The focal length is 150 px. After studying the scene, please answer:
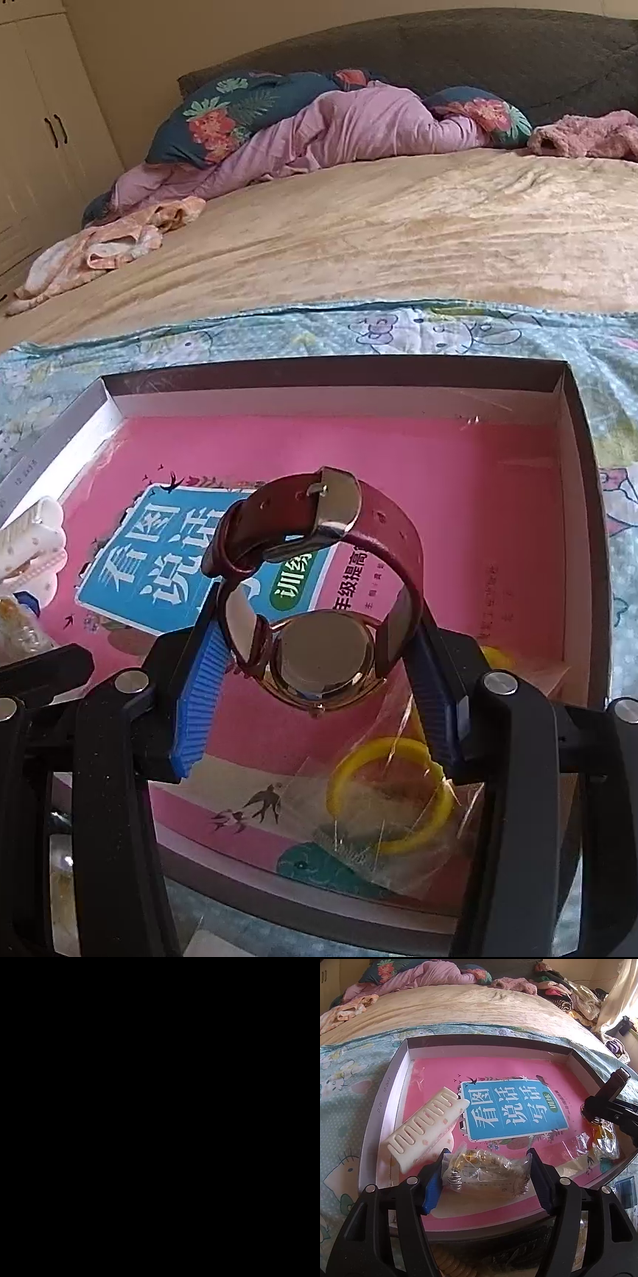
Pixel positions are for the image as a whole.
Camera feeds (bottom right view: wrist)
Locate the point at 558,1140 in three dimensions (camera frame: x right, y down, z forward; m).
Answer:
(0.087, 0.026, 0.149)

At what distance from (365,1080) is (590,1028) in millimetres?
1916

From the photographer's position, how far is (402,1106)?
0.155m

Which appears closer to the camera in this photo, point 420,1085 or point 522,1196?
point 522,1196

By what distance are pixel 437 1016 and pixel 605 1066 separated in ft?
1.671

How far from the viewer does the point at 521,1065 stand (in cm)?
22.3

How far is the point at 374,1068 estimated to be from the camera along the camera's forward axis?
0.181 m

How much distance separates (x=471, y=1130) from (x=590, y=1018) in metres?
1.806

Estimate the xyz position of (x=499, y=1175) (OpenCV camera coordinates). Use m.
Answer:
(0.013, 0.039, 0.096)

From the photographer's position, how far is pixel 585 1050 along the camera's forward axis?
31.9cm

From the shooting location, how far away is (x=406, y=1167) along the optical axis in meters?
0.087

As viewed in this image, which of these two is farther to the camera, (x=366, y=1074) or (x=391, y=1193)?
(x=366, y=1074)

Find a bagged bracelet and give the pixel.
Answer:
(488,1172)

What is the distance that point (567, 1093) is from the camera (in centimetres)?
19.8

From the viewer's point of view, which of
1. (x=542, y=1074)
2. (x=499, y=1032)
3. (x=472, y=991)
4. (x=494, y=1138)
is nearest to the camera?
(x=494, y=1138)

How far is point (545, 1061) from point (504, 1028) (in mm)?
139

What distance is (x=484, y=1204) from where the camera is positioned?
0.347 ft

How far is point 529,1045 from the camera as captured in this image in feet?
0.735
